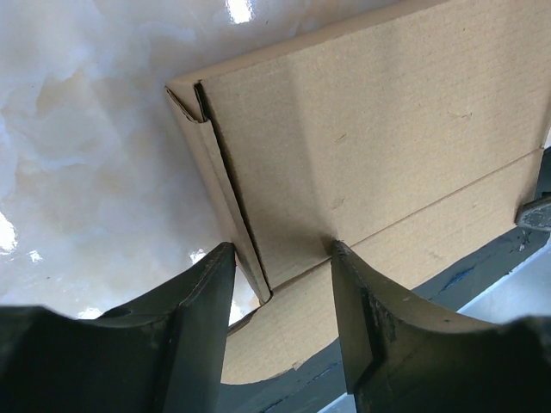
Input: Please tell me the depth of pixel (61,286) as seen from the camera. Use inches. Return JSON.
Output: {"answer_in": 6.0}
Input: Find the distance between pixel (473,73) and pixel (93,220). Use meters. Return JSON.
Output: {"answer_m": 0.173}
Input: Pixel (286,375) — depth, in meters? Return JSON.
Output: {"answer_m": 0.262}
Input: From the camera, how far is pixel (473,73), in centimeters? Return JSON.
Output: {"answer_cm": 13.8}
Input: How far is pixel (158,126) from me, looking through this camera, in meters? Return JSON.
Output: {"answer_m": 0.140}
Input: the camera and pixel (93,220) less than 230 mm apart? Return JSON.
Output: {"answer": true}
